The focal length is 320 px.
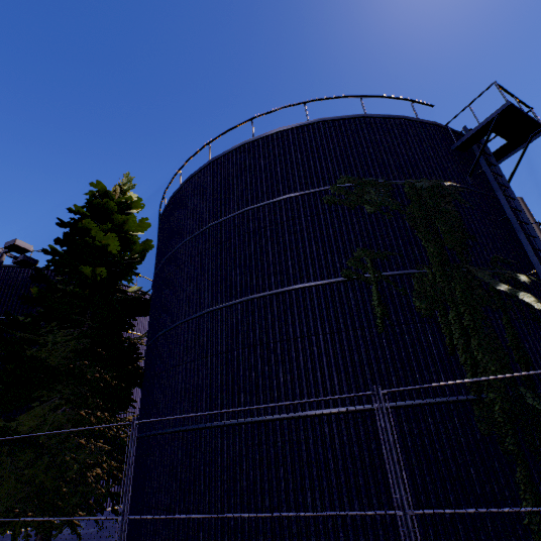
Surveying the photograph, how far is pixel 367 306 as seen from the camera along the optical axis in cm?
811

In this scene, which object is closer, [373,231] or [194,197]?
[373,231]

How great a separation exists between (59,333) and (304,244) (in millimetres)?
11085

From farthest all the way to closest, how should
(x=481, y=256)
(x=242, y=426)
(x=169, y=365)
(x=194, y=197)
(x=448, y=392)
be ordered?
(x=194, y=197) → (x=169, y=365) → (x=481, y=256) → (x=242, y=426) → (x=448, y=392)

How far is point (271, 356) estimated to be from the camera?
827cm

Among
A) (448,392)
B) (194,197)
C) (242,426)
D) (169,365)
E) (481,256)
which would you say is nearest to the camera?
(448,392)

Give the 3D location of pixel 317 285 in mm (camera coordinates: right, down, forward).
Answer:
(1263, 374, 8616)

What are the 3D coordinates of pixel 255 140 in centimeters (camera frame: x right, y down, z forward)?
(-52, -478, 1170)

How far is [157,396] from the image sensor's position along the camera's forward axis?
10486 mm

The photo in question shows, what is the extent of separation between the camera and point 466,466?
257 inches

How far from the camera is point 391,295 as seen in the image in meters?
8.20

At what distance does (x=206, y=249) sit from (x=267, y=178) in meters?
3.18

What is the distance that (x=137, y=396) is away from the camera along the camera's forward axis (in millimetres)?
20419

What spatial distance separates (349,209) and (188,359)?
656cm

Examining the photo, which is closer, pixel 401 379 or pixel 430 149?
pixel 401 379

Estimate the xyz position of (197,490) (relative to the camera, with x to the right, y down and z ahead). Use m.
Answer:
(-1.76, 5.29, 8.04)

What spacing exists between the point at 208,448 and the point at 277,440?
1933 mm

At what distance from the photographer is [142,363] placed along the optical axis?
21.4 m

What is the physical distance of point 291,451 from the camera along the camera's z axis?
23.8 feet

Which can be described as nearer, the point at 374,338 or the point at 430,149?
the point at 374,338

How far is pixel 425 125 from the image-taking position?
37.6 ft

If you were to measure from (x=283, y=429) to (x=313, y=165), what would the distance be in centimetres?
773

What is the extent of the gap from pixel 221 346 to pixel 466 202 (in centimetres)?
869
